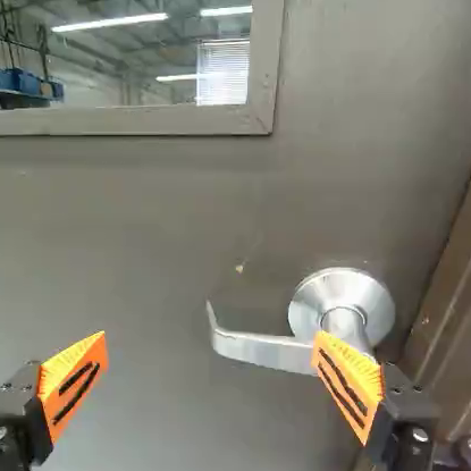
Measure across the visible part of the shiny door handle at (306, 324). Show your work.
Actual size ≈ 15.6 cm
Opposite edges: (214, 348), (393, 303)
Apparent size = √((393 - 214)² + (348 - 303)²) = 185 px
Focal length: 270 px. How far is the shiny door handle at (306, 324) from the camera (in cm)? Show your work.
Distance = focal length × actual size / apparent size = 270 × 15.6 / 185 = 22.8 cm
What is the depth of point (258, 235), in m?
0.242
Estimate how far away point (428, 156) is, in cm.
18.4
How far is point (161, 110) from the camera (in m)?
0.214
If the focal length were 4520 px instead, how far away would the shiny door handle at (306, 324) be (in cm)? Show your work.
Distance = focal length × actual size / apparent size = 4520 × 15.6 / 185 = 381.1 cm
